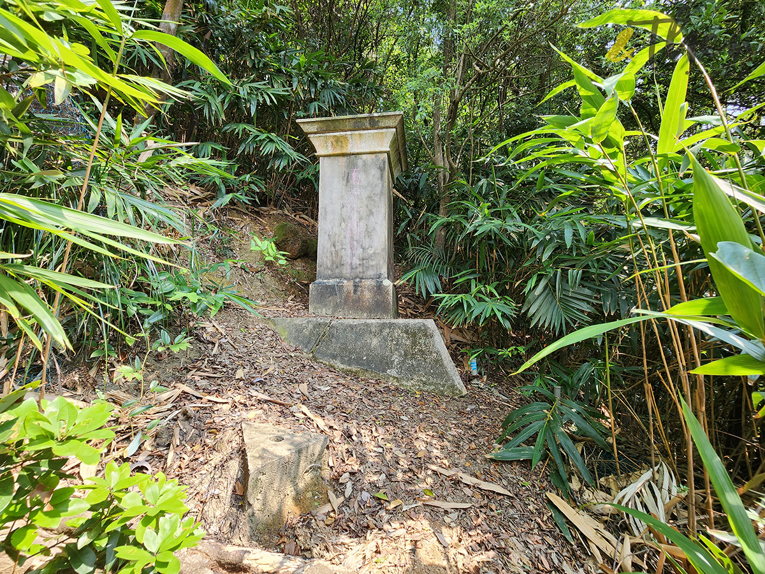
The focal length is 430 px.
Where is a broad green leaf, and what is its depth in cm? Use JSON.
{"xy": [577, 338], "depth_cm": 114.3}
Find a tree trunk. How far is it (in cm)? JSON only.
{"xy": [440, 169], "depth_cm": 451.1}
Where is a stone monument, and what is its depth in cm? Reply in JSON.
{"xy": [363, 263], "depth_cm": 359.4}
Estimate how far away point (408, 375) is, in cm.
309.8
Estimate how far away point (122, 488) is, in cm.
128.3
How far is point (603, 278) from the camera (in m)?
3.041
